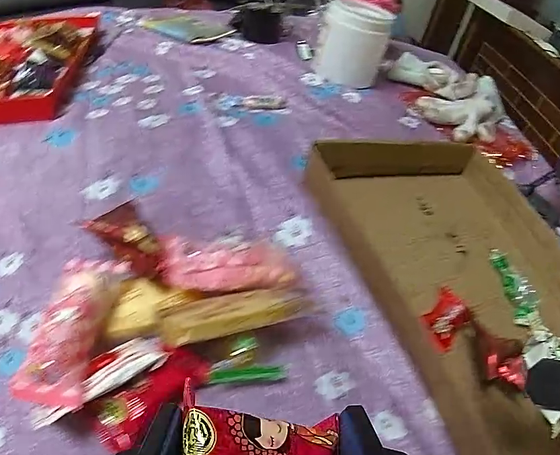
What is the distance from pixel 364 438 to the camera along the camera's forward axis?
0.304ft

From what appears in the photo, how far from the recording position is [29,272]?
0.767ft

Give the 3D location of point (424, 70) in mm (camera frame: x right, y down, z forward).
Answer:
(203, -229, 534)

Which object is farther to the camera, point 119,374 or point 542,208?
point 542,208

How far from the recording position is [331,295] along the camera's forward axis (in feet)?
0.88

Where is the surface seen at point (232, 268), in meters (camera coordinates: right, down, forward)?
(-0.028, 0.023, 0.236)

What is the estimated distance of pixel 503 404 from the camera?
9.17 inches

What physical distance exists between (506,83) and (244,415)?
4.568 feet

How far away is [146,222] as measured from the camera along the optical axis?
28.4cm

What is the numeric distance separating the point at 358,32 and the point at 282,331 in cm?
38.1

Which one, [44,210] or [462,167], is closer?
[44,210]

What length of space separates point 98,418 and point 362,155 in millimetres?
288

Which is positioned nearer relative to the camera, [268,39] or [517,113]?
[268,39]

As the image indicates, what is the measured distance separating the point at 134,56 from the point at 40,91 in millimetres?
141

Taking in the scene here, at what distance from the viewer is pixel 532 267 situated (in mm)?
348

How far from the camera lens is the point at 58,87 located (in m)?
0.36

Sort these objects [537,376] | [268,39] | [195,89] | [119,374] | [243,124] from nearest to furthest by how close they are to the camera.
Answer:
[537,376]
[119,374]
[243,124]
[195,89]
[268,39]

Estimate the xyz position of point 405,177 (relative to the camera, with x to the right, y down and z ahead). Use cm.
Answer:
(12.0, -5.1, 38.6)

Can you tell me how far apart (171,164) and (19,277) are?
153mm

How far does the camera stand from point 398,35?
1.17 meters

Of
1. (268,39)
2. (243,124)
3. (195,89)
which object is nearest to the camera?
(243,124)

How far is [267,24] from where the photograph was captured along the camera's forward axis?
0.55 metres
